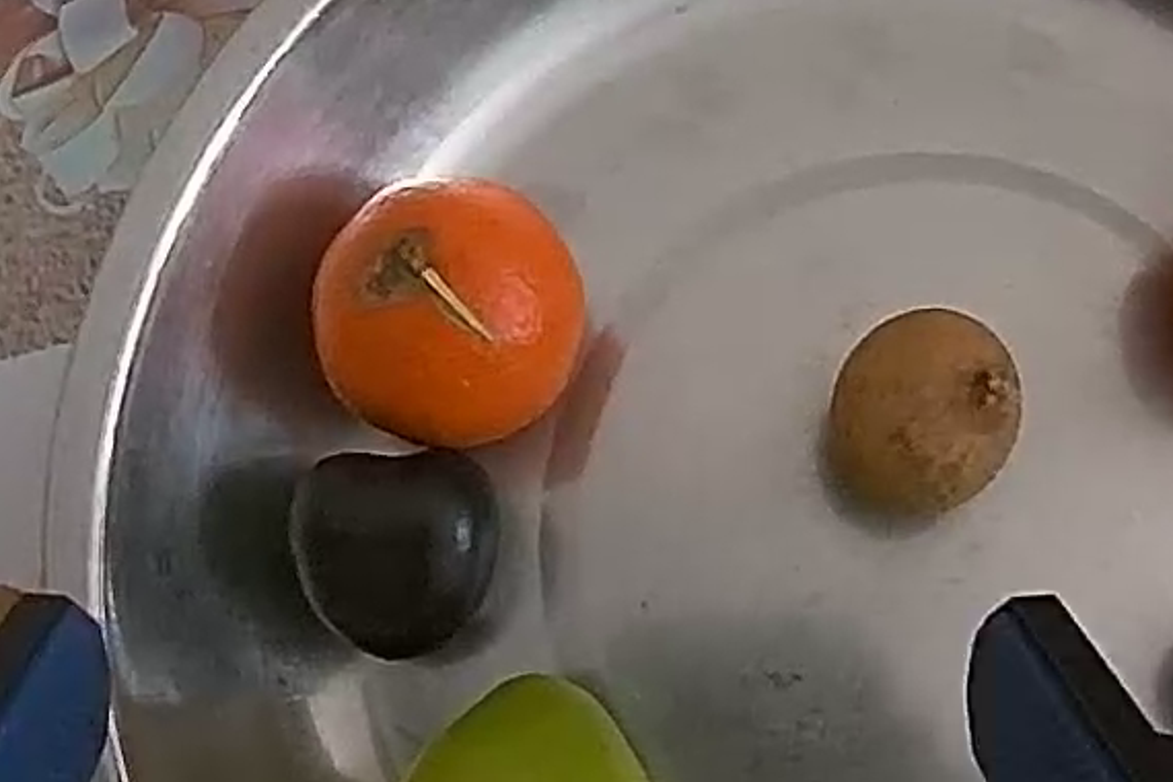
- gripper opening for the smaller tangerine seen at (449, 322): 4 cm.
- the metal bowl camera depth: 19 cm.
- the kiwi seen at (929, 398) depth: 15 cm.
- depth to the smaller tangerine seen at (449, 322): 16 cm.
